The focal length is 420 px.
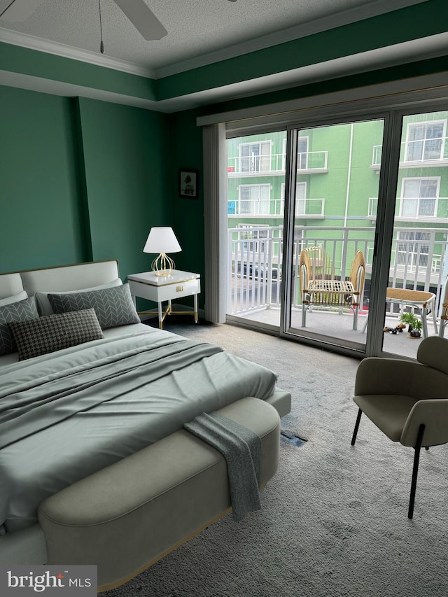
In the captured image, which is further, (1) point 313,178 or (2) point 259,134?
(1) point 313,178

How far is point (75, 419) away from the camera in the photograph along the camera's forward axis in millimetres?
1974

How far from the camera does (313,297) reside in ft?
15.5

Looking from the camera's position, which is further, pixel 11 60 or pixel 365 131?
pixel 365 131

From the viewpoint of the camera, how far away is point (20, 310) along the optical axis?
2.99 meters

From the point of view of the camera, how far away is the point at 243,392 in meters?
2.42

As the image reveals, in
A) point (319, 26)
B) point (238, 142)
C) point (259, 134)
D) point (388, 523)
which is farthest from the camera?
point (238, 142)

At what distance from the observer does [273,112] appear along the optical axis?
13.0 ft

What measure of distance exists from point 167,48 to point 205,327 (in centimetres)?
285

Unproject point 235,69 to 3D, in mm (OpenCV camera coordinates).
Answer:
(104, -2052, 3727)

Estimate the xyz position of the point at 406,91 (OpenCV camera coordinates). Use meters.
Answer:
(1.38, -1.57, 3.14)

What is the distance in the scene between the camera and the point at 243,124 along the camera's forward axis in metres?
4.38

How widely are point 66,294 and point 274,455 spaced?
6.81 ft

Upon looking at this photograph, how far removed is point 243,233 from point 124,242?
1857 mm

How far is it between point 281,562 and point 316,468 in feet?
2.24

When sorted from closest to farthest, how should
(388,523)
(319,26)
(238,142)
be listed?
(388,523)
(319,26)
(238,142)

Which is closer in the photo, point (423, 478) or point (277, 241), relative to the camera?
point (423, 478)

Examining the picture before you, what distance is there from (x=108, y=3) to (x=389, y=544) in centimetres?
357

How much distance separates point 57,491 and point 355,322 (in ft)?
13.1

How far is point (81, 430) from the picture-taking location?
1883 millimetres

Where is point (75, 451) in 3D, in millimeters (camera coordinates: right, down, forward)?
(-619, 635, 1730)

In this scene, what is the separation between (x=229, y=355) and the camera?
279 cm

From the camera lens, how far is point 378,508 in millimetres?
2082
